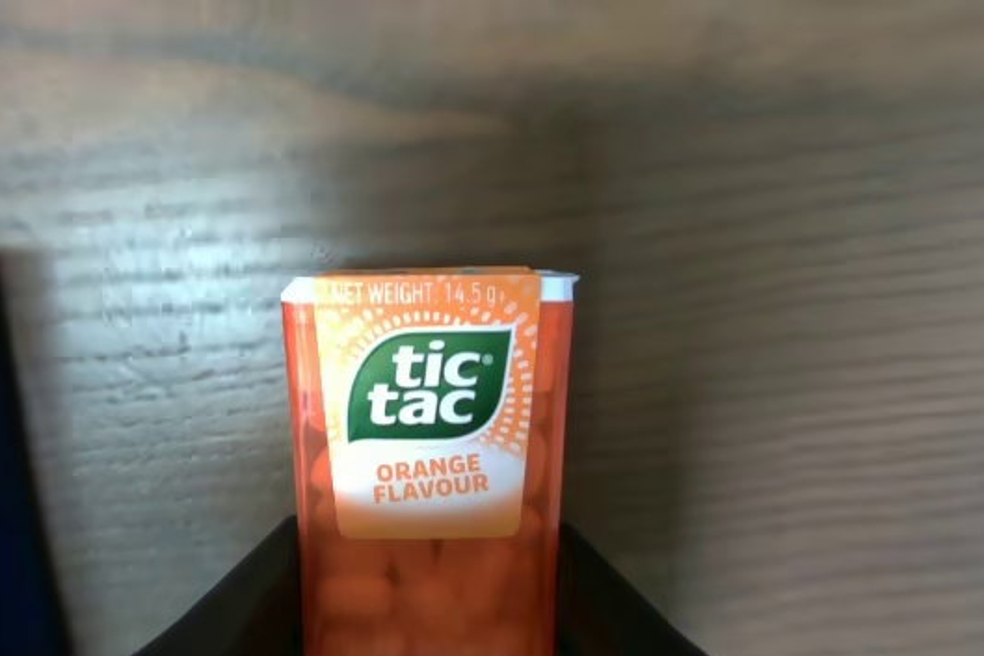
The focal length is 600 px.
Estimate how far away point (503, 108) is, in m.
0.104
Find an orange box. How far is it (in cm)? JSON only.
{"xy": [426, 350], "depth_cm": 7.5}
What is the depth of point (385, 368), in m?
0.075
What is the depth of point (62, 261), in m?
0.103
